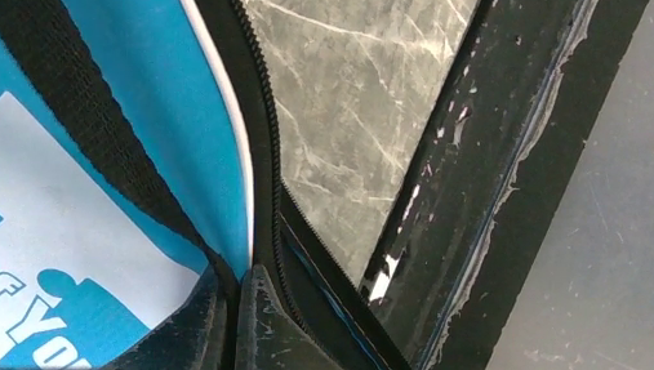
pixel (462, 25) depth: 13 in
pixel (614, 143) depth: 16 in
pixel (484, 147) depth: 14 in
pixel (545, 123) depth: 15 in
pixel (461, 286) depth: 15 in
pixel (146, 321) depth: 8 in
